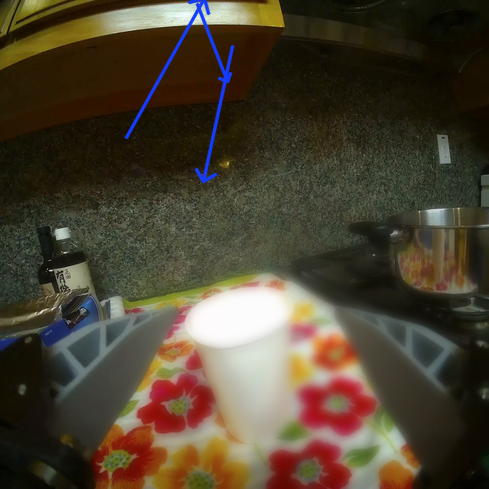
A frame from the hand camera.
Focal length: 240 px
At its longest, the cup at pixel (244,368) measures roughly 4.9 in.
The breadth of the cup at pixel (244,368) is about 2.6 in.
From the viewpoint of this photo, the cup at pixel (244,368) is 5.8 in away.
